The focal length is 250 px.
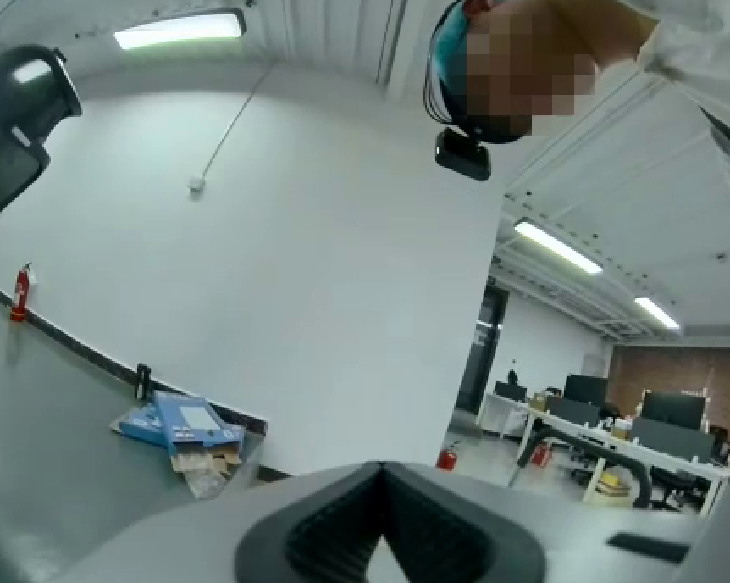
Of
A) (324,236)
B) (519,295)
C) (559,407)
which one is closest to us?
(324,236)

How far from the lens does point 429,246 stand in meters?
1.504

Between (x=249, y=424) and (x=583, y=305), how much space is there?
539.0 cm

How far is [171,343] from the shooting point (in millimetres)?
1294

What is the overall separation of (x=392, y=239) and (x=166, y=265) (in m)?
1.354

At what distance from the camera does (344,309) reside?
1399mm

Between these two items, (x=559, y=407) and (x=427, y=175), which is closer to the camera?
(x=427, y=175)

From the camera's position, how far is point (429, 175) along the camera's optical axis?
5.217ft

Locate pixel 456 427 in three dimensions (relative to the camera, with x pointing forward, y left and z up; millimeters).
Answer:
(3512, -1451, -2144)

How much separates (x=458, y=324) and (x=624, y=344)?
5623 mm

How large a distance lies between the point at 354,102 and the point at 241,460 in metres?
2.234

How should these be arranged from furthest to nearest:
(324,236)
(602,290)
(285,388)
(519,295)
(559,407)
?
(519,295) → (602,290) → (559,407) → (324,236) → (285,388)

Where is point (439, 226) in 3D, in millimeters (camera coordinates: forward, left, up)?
(1534, -449, 409)

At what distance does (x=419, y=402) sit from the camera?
52.71 inches

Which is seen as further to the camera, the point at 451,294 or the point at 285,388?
the point at 451,294

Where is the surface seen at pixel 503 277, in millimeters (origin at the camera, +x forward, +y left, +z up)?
(3866, -2254, 294)

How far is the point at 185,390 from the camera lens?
125.4 centimetres

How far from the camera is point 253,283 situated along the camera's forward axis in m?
1.386

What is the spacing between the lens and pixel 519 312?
4158mm

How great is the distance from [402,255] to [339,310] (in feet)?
1.583

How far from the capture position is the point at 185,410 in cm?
99.6

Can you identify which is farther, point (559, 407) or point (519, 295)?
point (519, 295)

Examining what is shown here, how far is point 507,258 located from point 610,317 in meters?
2.787
